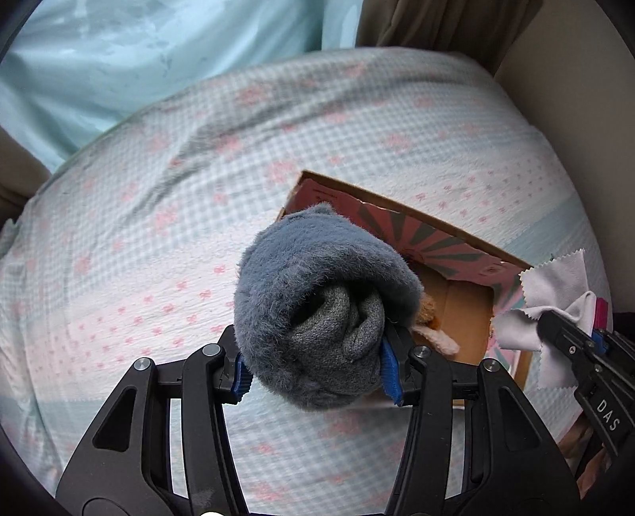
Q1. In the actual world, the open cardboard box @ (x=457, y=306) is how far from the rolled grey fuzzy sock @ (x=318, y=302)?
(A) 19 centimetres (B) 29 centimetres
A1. (B)

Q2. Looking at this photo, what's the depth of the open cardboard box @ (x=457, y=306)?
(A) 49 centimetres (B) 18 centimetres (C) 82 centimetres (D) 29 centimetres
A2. (D)

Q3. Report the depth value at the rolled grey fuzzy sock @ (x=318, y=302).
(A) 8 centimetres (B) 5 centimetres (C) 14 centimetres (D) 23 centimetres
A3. (A)

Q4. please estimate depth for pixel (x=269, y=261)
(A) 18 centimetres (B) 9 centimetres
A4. (B)

